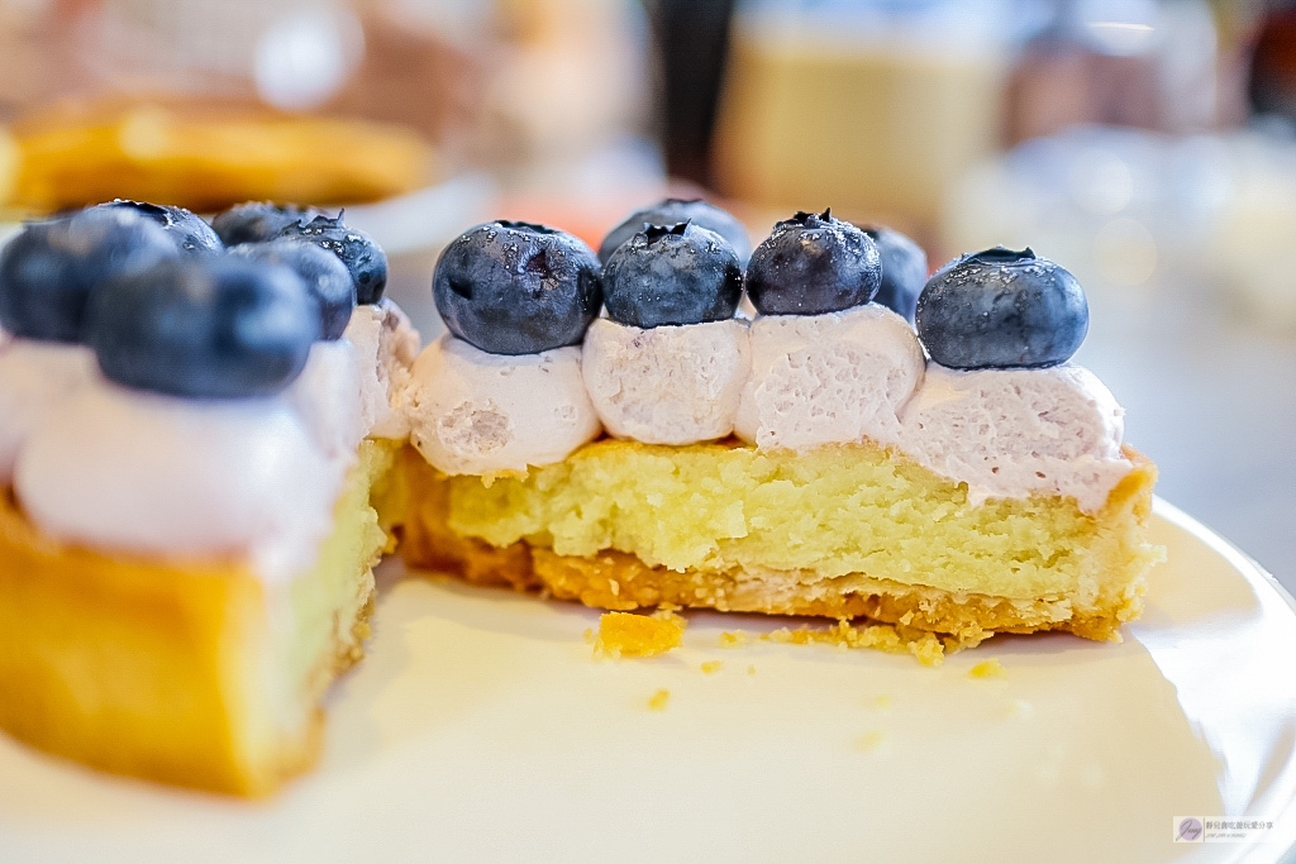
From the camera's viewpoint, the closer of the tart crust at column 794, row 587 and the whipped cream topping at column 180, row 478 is the whipped cream topping.
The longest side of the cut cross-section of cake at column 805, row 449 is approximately 6.8 centimetres.
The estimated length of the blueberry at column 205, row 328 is 1.7 centimetres.
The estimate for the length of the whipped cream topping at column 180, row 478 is 2.4 centimetres.
